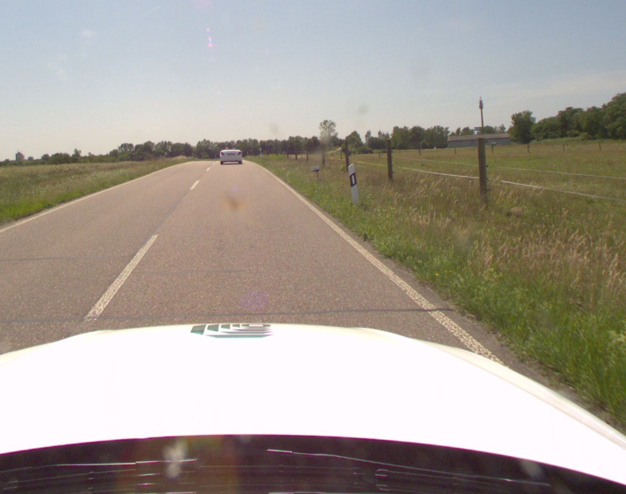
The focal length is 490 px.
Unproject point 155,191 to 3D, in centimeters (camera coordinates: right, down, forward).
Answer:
(-487, -157, 1447)

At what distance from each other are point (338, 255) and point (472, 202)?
3.89 meters

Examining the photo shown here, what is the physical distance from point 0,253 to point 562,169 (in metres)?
15.8

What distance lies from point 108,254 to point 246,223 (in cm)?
296

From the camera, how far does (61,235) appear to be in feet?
25.6

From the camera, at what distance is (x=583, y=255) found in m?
5.76

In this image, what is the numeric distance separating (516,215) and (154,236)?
5.64 m

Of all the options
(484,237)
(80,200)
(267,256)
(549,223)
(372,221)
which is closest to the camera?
(484,237)

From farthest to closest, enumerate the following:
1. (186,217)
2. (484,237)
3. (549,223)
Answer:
1. (186,217)
2. (549,223)
3. (484,237)

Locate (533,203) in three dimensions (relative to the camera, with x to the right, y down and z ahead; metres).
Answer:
(3.74, -0.81, 9.39)

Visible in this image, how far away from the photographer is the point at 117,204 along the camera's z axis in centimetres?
1161

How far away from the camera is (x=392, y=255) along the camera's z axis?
260 inches

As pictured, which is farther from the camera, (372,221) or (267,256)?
(372,221)

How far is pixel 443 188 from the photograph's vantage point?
1088 centimetres

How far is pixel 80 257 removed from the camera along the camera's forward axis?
629 cm

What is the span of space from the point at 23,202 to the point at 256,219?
5.57 metres

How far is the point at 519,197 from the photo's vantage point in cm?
1003

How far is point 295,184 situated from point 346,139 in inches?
167

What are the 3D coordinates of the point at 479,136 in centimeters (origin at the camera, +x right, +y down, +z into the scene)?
(291, -199, 926)

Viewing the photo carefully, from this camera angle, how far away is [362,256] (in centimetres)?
663

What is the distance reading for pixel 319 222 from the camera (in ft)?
29.8

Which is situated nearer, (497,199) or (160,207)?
(497,199)

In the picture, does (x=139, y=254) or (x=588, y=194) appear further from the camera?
(x=588, y=194)
